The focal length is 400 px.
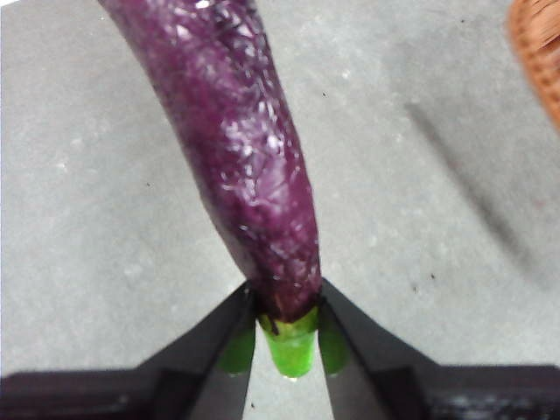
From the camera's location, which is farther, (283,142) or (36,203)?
(36,203)

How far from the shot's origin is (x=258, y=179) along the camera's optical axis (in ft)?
0.283

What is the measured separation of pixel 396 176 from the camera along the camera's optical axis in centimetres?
44.7

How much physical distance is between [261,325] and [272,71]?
7.6cm

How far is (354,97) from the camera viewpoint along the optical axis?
1.564ft

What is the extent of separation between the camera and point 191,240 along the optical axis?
0.404 metres

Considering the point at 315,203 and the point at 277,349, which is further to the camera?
the point at 315,203

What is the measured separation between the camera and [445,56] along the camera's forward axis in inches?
20.11

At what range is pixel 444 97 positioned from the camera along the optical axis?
1.605ft

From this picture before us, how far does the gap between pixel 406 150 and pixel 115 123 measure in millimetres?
327

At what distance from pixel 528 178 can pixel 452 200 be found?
10.0 centimetres

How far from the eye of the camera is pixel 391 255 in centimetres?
41.6

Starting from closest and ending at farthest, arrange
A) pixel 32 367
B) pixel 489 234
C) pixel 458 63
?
pixel 32 367
pixel 489 234
pixel 458 63

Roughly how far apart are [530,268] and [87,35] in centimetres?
56.5

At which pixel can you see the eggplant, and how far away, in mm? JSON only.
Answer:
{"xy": [237, 149], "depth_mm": 83}

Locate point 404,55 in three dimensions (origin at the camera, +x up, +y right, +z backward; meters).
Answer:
(0.196, 0.149, -0.505)

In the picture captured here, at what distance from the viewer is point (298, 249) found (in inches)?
3.80

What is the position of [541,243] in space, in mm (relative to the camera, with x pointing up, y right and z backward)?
(-36, 279, -438)
